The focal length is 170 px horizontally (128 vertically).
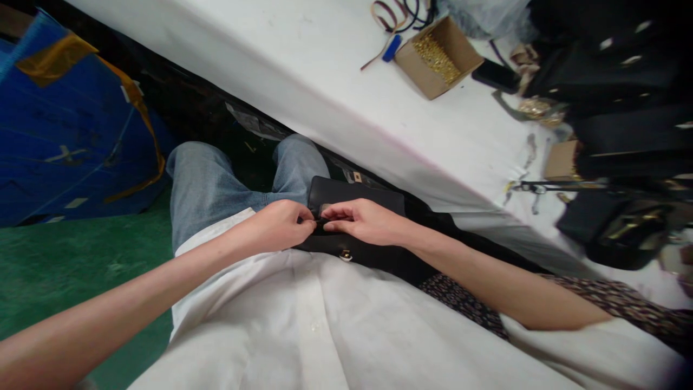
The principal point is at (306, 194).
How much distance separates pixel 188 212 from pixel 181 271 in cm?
23.4

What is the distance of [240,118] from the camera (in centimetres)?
90.8

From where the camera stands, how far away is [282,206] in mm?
229

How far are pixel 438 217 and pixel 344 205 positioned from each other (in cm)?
129.2

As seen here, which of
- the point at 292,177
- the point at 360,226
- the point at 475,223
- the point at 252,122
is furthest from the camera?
the point at 252,122

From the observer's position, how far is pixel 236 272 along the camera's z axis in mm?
285

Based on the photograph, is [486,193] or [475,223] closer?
[486,193]

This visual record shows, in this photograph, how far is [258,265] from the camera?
0.288 m

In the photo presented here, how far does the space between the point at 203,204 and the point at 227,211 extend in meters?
0.052

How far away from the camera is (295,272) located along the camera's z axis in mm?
266

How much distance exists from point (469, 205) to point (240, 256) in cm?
60.5

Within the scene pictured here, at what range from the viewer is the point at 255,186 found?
3.341 feet

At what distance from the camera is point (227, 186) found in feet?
1.294

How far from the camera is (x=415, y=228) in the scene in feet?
0.744

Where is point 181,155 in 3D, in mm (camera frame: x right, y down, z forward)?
(-298, -124, 400)

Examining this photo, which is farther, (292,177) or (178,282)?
(292,177)

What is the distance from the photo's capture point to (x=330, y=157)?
105.4 cm

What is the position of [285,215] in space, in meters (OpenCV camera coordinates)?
(-0.026, 0.036, 0.217)

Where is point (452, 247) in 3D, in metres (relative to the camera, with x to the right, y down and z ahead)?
(0.188, 0.090, 0.215)

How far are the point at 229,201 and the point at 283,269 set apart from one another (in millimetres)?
229

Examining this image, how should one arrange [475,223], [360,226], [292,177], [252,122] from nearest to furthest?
[360,226]
[292,177]
[475,223]
[252,122]

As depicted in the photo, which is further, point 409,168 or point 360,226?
point 409,168

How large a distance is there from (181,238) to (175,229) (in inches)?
1.25
